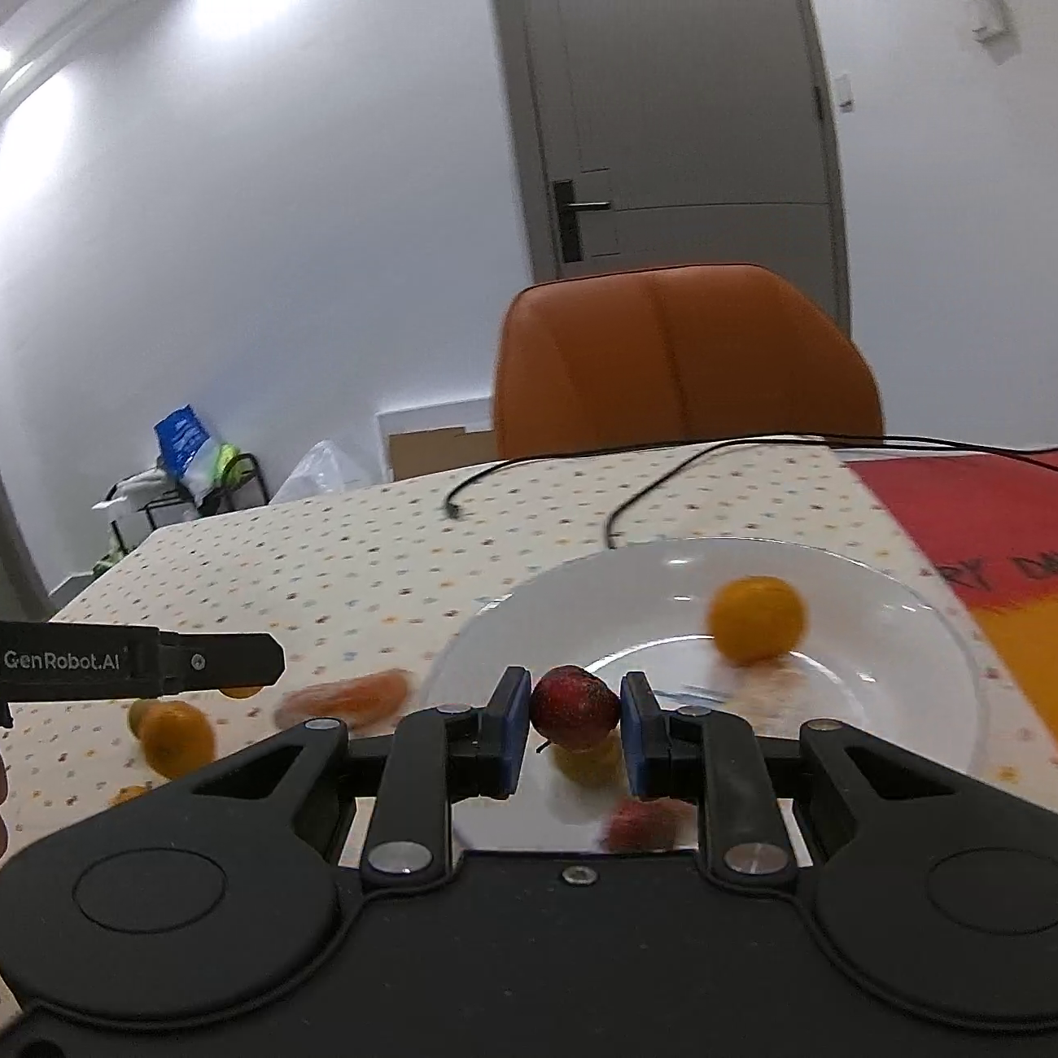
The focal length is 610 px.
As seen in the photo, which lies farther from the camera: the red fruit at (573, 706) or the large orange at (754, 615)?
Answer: The large orange
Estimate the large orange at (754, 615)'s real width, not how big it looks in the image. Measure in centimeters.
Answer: Around 4.3 cm
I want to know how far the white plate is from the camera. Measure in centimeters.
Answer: Around 22.9 cm
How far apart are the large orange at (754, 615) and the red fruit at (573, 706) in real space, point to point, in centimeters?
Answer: Around 14.2 cm
